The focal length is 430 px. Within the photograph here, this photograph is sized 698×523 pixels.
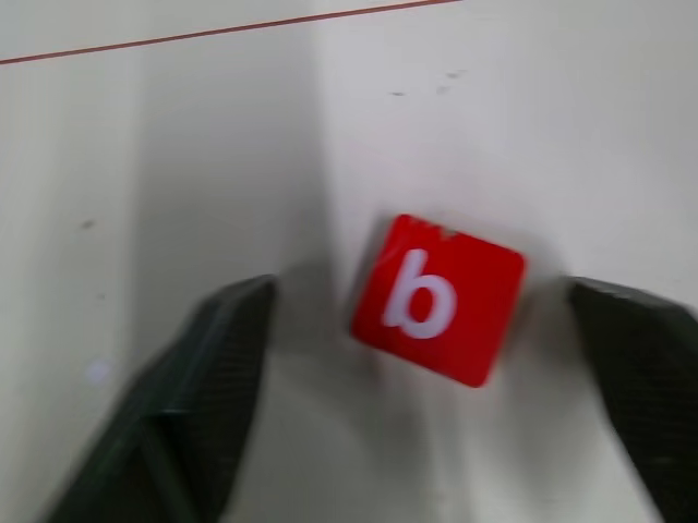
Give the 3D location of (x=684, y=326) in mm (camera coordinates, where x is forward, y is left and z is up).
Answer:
(69, -55, -10)

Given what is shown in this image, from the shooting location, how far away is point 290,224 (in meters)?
0.115

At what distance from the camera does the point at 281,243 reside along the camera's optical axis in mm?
114

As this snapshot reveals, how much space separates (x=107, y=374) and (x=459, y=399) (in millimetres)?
87

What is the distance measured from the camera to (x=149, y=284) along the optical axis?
11.4cm

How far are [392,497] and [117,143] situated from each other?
12.3 cm

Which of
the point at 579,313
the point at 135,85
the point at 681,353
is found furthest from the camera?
the point at 135,85

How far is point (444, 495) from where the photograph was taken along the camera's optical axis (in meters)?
0.096

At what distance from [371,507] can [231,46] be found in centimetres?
13.6

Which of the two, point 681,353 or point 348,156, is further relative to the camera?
point 348,156

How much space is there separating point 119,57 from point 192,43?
2.4 centimetres

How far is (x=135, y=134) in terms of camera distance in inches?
5.07

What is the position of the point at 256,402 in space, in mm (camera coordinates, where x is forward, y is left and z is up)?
(84, 17, -28)

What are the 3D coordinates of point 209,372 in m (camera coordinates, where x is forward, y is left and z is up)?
(0.065, 0.020, -0.017)

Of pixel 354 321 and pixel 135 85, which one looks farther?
pixel 135 85

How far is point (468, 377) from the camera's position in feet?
0.294

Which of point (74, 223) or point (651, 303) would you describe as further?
point (74, 223)

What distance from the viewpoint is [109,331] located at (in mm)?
111

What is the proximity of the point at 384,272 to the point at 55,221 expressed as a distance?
96 millimetres

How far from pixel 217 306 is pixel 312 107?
0.245 ft

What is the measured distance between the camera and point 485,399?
0.102 metres

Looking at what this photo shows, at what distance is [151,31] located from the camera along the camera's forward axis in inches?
5.48

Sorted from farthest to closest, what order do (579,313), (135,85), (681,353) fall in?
(135,85), (579,313), (681,353)
